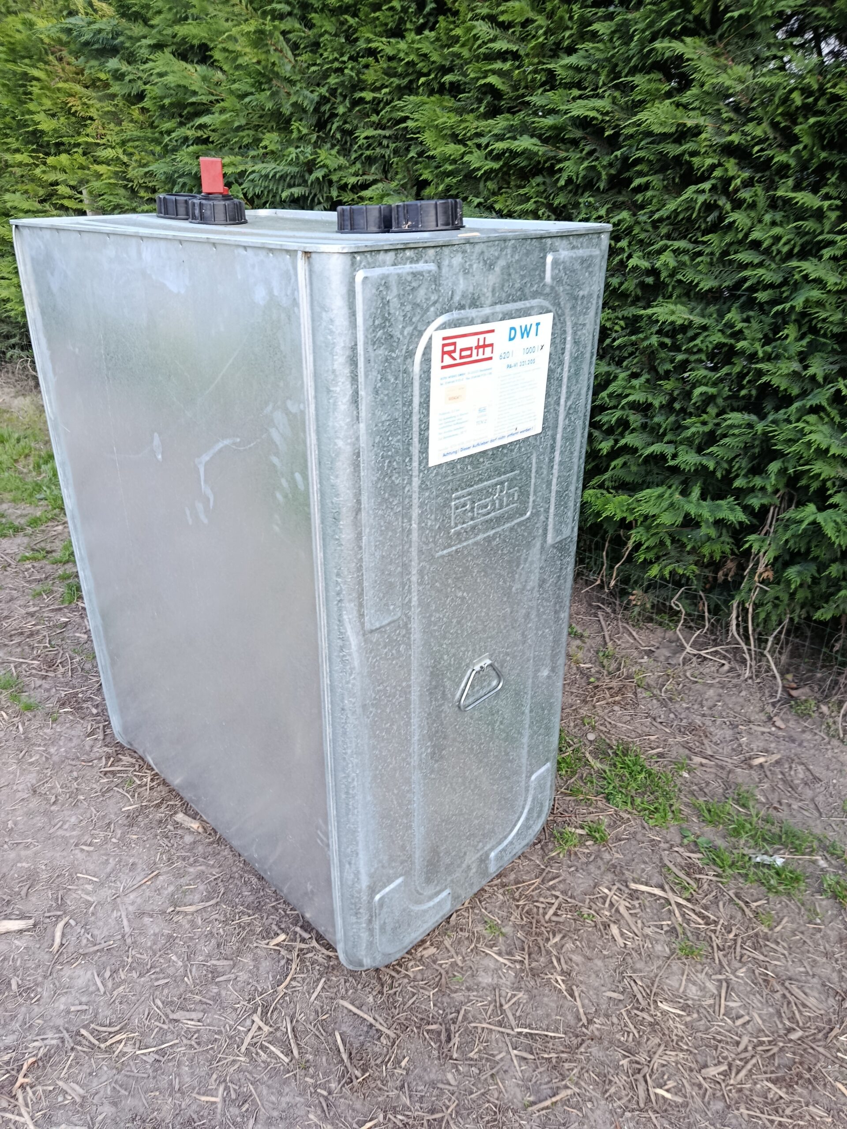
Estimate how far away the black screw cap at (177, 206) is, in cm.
186.9
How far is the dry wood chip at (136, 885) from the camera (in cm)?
190.7
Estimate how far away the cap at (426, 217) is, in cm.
134.7
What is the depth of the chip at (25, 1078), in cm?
149.3
